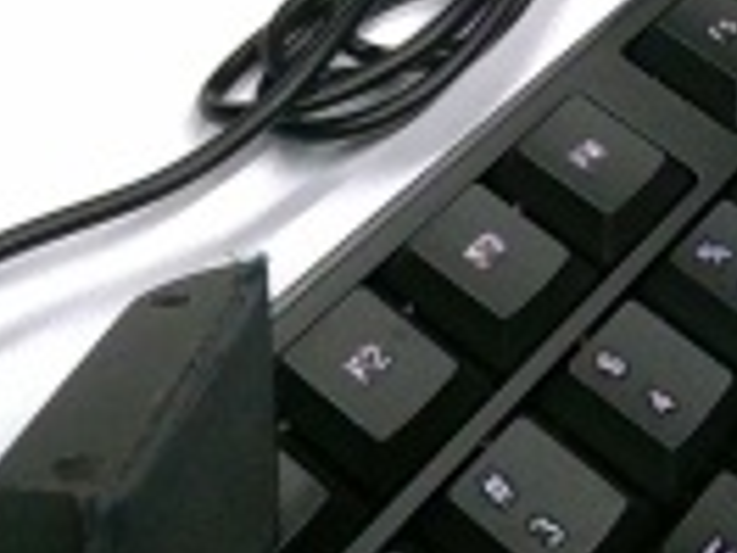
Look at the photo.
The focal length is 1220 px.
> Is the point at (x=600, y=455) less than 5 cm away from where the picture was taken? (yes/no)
No.
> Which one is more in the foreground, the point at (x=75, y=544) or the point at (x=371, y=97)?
point at (x=75, y=544)
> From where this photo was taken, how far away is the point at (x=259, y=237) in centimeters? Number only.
16.0
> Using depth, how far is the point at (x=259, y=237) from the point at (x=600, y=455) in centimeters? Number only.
5.7
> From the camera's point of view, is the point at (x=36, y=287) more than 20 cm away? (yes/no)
No.
